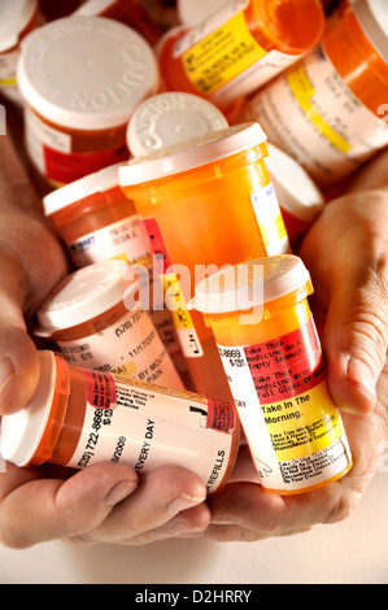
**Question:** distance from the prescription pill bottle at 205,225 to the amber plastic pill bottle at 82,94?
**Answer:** 0.08 m

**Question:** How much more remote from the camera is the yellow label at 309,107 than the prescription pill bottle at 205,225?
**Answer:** 0.06 m

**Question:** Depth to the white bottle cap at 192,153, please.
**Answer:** 0.29 m

